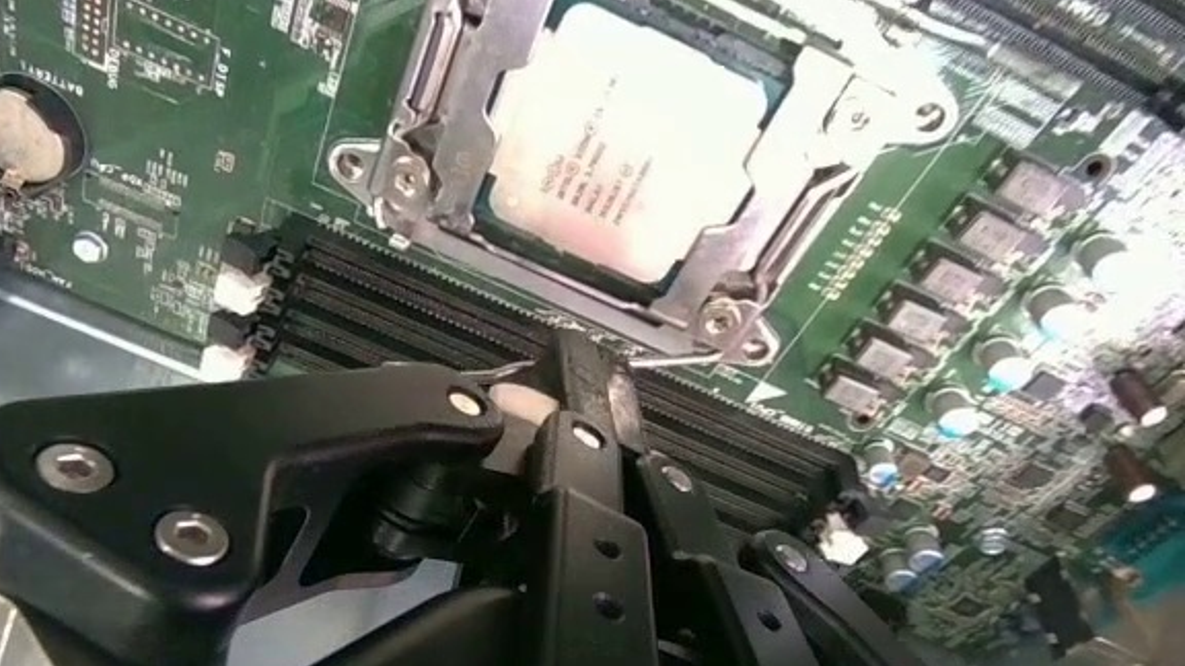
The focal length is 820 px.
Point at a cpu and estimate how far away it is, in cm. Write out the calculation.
Position in the image: (634, 140)
Edges: (506, 89), (736, 204)
Size in the image = √((736 - 506)² + (204 - 89)²) = 257 px
Real size ≈ 4.8 cm
Depth = focal length × real size / size in the image = 820 × 4.8 / 257 = 15.3 cm
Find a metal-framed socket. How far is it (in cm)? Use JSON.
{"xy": [408, 130], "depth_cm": 15.6}
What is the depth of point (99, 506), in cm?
6.8
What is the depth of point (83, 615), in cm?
6.6
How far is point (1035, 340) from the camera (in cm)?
16.9
